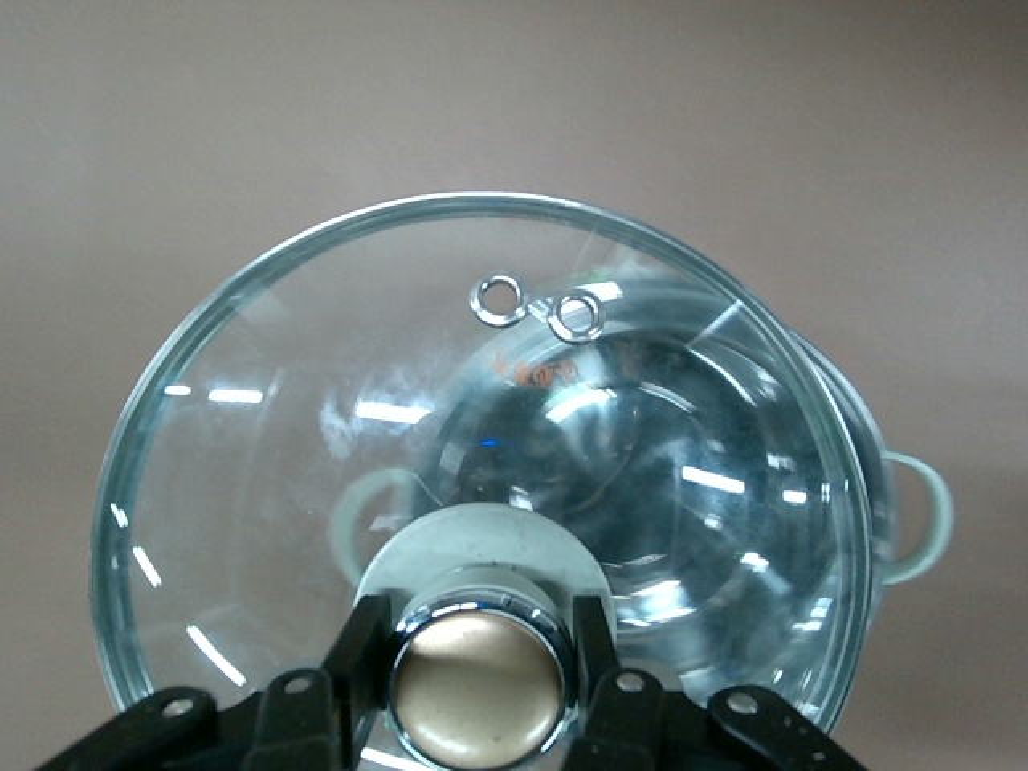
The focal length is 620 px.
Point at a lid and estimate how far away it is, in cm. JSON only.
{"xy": [437, 352], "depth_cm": 21.1}
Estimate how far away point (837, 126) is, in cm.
39.9
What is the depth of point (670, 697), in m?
0.12
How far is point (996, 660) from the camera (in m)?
0.45
